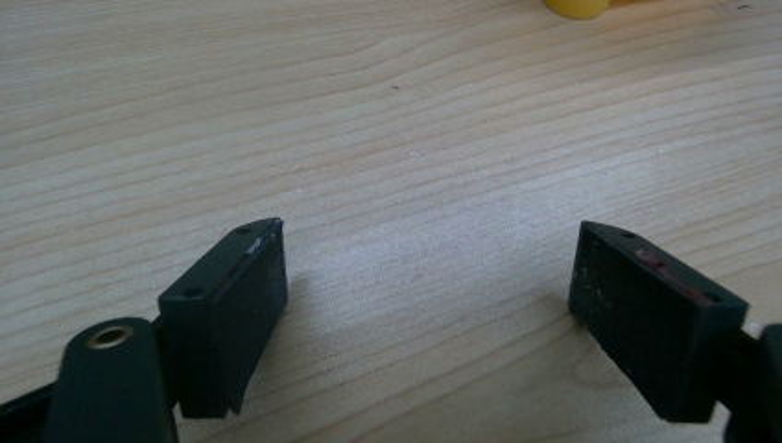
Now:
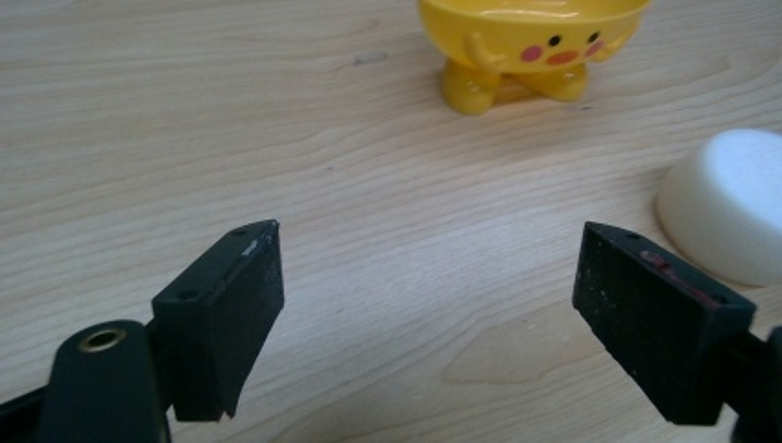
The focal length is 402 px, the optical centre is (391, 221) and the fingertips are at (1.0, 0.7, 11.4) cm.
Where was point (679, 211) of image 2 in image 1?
out of view
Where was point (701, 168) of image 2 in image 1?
out of view
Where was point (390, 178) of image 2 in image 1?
[476, 99]
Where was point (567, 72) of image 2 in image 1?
out of view
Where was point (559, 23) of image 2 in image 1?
out of view
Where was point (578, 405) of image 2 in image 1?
out of view
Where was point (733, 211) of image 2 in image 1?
out of view
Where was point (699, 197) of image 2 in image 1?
out of view
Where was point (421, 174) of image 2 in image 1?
[518, 94]
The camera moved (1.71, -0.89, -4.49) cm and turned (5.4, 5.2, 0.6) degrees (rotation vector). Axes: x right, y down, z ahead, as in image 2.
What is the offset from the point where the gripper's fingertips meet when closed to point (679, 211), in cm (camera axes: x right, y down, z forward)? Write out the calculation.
In image 1: out of view, so can't triangulate
Depth ≈ 17.2 cm
Right of the camera ≈ 12.5 cm
Down from the camera ≈ -0.5 cm
Offset = (right, down, depth) − fingertips = (12.5, -0.5, 17.2) − (1.0, 0.7, 11.4) = (11.5, -1.2, 5.8) cm
Between the fingers? no
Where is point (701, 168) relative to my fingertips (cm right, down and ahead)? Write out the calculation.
In image 1: out of view, so can't triangulate
Depth ≈ 16.5 cm
Right of the camera ≈ 12.9 cm
Down from the camera ≈ -2.2 cm
Offset = (right, down, depth) − fingertips = (12.9, -2.2, 16.5) − (1.0, 0.7, 11.4) = (11.9, -2.9, 5.1) cm
Between the fingers? no
